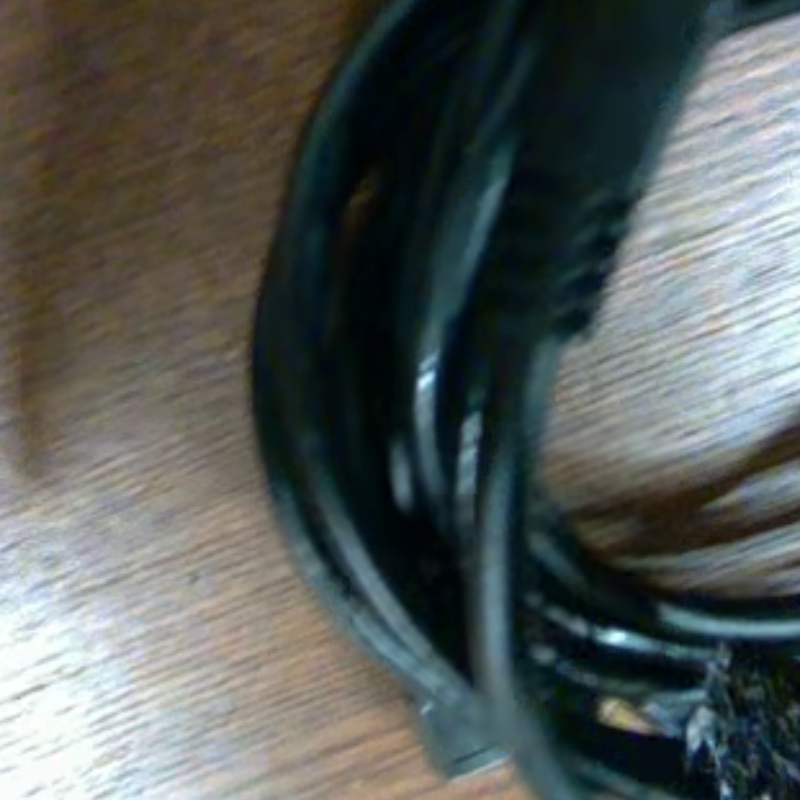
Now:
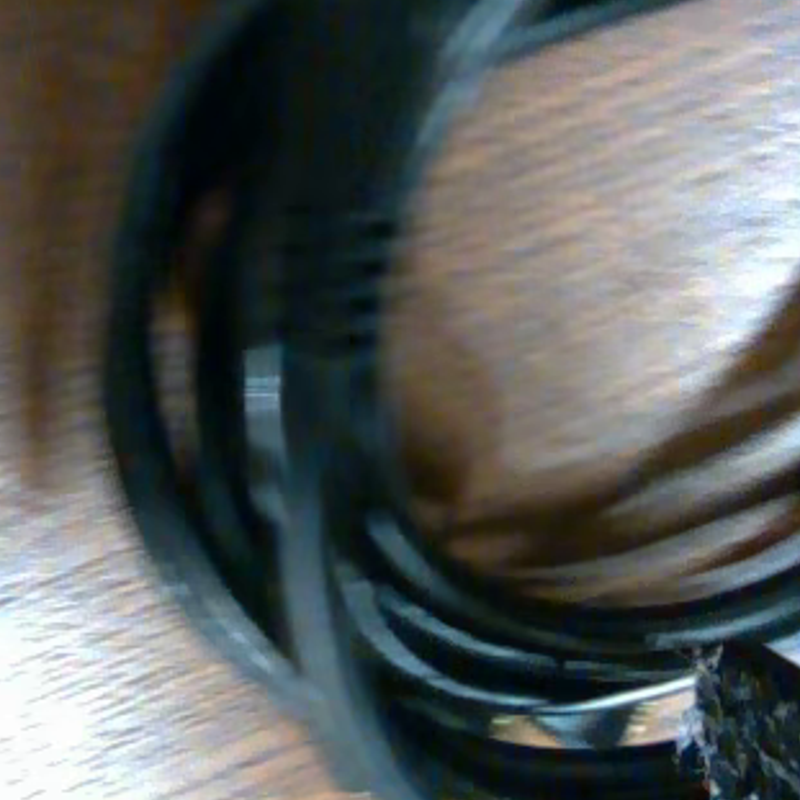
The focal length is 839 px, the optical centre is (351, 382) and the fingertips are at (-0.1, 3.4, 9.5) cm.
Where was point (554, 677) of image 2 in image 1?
[658, 665]
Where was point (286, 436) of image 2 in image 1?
[436, 415]
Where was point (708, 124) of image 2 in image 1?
out of view
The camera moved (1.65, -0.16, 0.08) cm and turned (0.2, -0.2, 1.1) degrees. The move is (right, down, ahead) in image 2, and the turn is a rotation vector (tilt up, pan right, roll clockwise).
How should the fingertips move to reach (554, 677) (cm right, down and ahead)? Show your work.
In image 1: (658, 665)
Lens distortion: small
Without the rotation = (658, 665) rotated by (-0.2, 0.2, -1.1) degrees = (667, 663)
Disparity in x = 667 - 554 = 113 px
Pixels from centre = 667 - 351 = 316 px
Depth = (focal length · move right - pixels from centre · move ahead) / disparity = (839 · 1.65 - 316 · 0.08) / 113 = (1384.35 - 25.28) / 113 = 1359.07 / 113 = 12.0 cm
Right of the camera = (x - centre x) · depth / focal length = (554 - 351) · 12.0 / 839 = 2.9 cm
Down from the camera = (y - centre y) · depth / focal length = (677 - 382) · 12.0 / 839 = 4.2 cm
From the fingertips = (right, down, depth) - fingertips = (2.9, 4.2, 12.0) - (-0.1, 3.4, 9.5) = (3.0, 0.8, 2.5) cm
Between the fingers? no
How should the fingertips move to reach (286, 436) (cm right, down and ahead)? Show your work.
In image 1: (436, 415)
Lens distortion: small
Without the rotation = (436, 415) rotated by (-0.2, 0.2, -1.1) degrees = (440, 416)
Disparity in x = 440 - 286 = 154 px
Pixels from centre = 440 - 351 = 89 px
Depth = (focal length · move right - pixels from centre · move ahead) / disparity = (839 · 1.65 - 89 · 0.08) / 154 = (1384.35 - 7.12) / 154 = 1377.23 / 154 = 8.9 cm
Right of the camera = (x - centre x) · depth / focal length = (286 - 351) · 8.9 / 839 = -0.7 cm
Down from the camera = (y - centre y) · depth / focal length = (436 - 382) · 8.9 / 839 = 0.6 cm
From the fingertips = (right, down, depth) - fingertips = (-0.7, 0.6, 8.9) - (-0.1, 3.4, 9.5) = (-0.6, -2.8, -0.6) cm
Between the fingers? no
